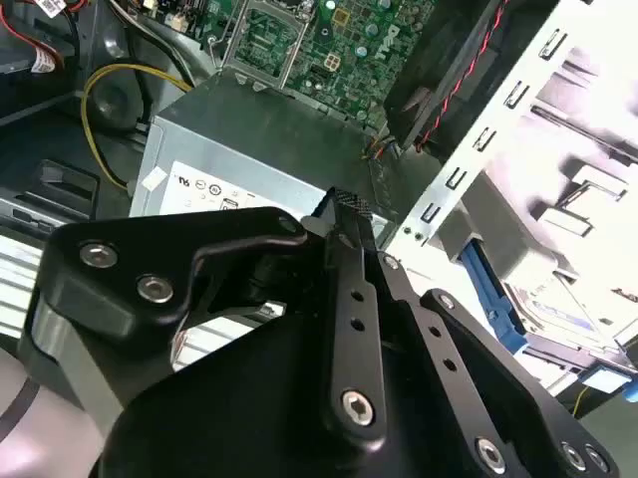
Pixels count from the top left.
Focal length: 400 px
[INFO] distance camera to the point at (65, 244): 7 centimetres
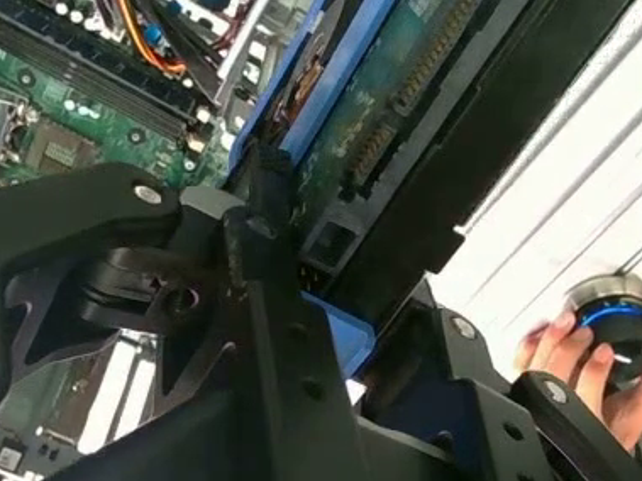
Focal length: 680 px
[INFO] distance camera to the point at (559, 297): 52 centimetres
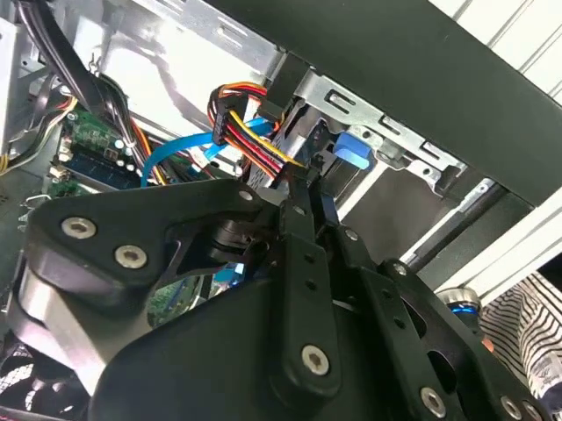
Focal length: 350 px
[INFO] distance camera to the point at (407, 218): 21 centimetres
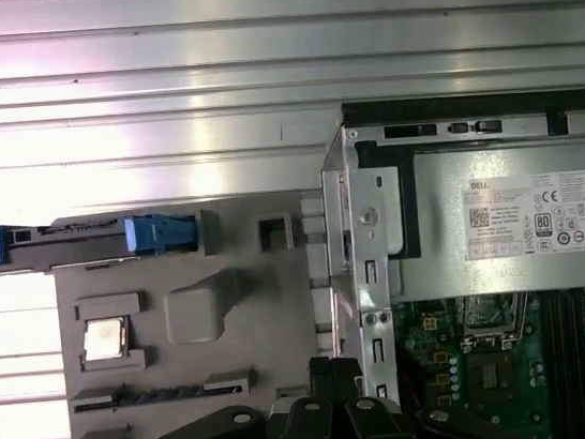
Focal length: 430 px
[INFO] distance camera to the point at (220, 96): 38 centimetres
